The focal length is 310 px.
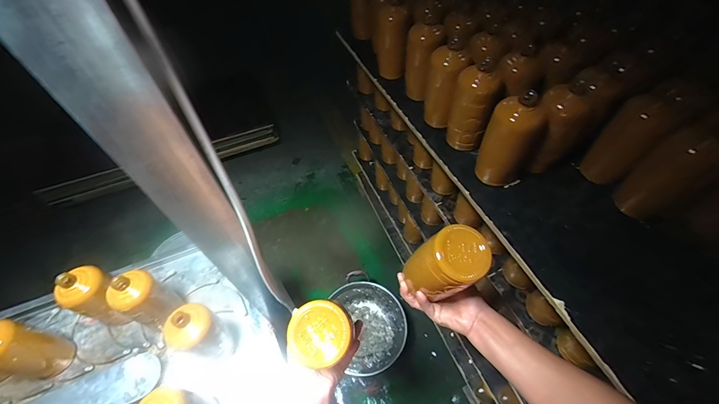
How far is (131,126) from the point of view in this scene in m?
0.231

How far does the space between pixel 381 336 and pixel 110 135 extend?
3.840 ft

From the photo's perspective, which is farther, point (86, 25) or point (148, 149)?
point (148, 149)

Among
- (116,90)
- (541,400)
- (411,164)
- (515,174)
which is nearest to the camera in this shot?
(116,90)

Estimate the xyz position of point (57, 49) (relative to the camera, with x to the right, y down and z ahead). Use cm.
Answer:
(-17.4, -8.8, 18.1)

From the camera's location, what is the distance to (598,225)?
597 millimetres

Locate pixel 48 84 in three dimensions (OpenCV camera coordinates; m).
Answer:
(-0.188, -0.071, 0.190)

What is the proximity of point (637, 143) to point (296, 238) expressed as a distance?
4.325 feet

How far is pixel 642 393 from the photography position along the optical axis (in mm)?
421

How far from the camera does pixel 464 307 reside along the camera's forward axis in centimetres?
48.5

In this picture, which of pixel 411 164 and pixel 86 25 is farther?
pixel 411 164

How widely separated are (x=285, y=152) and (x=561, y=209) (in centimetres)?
157.6

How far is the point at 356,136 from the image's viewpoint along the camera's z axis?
1641 mm

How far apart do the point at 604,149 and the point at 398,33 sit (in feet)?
1.833

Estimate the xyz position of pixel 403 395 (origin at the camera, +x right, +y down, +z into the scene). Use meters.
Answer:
(0.172, 0.763, 1.235)

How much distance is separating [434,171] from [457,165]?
0.203 meters

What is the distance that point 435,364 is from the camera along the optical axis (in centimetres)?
132.1

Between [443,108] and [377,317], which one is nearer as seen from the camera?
[443,108]

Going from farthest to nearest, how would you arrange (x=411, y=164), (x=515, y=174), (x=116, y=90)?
(x=411, y=164) → (x=515, y=174) → (x=116, y=90)

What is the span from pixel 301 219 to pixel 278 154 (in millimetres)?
526

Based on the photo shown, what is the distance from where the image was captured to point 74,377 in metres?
0.668

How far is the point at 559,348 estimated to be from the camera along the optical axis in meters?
0.633

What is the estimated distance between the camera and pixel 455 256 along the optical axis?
1.315 feet
